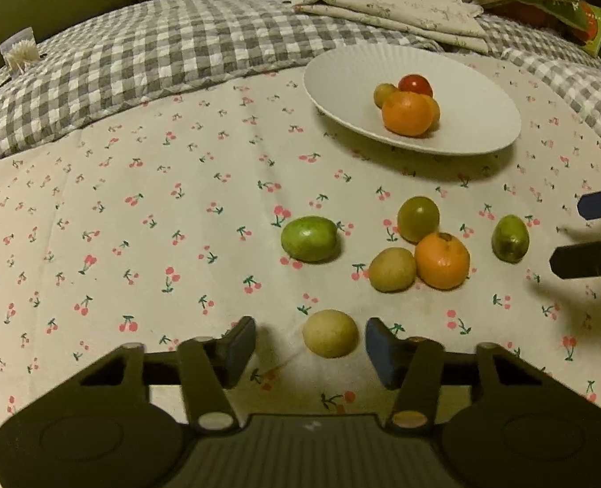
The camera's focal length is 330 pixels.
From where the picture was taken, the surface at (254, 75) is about 34.3 centimeters away.
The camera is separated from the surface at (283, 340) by 17.3 centimeters.
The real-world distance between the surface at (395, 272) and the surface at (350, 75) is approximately 22.7 centimeters.
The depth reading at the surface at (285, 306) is 18.6 centimeters.
